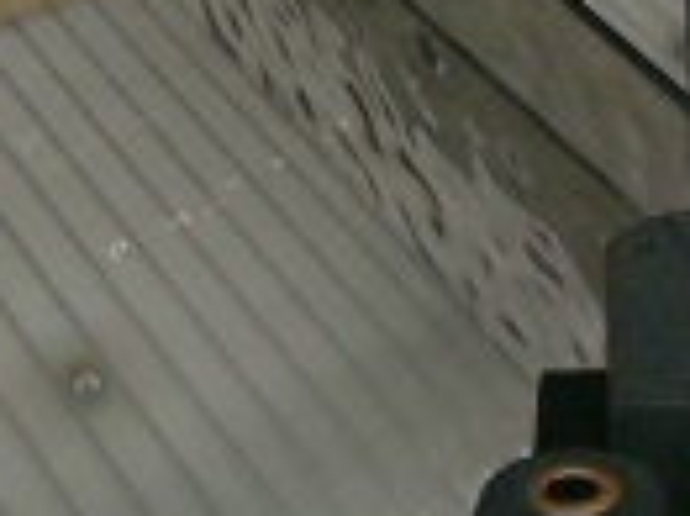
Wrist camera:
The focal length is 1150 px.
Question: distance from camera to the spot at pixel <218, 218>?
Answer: Roughly 28.3 cm

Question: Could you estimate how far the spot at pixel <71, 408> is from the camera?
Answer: Roughly 25.5 cm

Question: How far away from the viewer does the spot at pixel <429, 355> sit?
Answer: Roughly 25.6 cm

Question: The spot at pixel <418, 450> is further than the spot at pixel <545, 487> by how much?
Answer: Roughly 17.2 cm

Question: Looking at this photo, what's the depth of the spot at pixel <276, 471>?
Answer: Roughly 24.3 cm

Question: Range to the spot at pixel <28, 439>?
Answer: Roughly 25.1 cm

